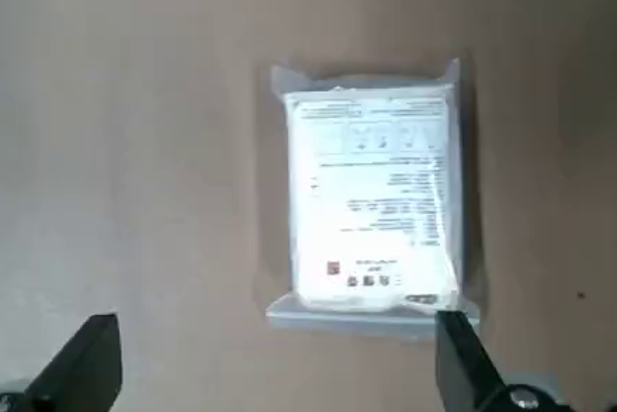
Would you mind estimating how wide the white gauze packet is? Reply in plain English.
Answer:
roughly 7.2 cm
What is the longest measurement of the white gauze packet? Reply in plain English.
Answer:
It's about 10.3 cm long.
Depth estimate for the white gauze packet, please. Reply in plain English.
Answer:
It's roughly 23.1 cm from the lens.
